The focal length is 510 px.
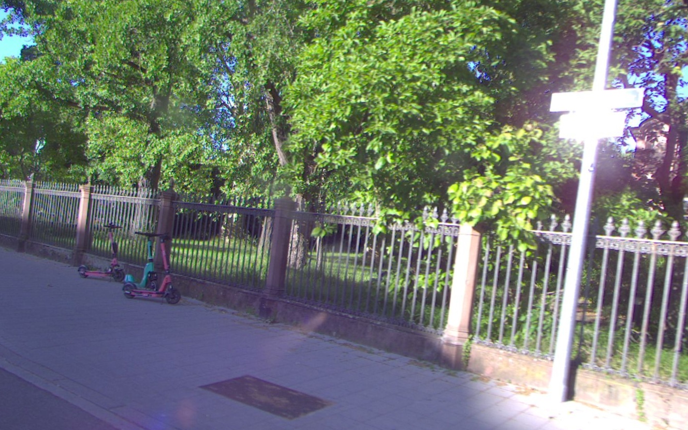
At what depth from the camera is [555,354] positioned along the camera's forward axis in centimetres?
602

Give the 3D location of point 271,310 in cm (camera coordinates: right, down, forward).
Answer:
(-122, 157, 876)

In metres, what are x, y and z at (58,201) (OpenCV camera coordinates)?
(-7.82, -0.31, 15.10)

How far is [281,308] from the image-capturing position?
28.7 feet

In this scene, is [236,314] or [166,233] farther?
[166,233]

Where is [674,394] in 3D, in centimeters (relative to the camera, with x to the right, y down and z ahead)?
(339, 176, 479)

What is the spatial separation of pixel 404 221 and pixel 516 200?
1.81 meters

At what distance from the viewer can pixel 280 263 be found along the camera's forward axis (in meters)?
8.93

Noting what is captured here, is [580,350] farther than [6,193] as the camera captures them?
No

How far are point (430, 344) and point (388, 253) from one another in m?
2.02

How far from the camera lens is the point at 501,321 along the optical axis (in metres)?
7.13

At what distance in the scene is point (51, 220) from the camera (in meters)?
15.3

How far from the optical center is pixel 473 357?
248 inches

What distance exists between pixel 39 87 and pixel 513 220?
16.9 m

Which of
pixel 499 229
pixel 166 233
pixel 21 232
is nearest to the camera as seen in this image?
pixel 499 229

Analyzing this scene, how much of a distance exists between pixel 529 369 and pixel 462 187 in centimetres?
227

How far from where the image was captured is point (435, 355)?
664 centimetres

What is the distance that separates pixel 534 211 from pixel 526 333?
1849 millimetres

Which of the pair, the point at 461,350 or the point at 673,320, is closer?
the point at 461,350

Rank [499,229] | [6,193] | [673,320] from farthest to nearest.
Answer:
[6,193], [673,320], [499,229]

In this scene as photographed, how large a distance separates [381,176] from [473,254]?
2109mm

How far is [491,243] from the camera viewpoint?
24.2ft

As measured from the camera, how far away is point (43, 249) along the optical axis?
603 inches
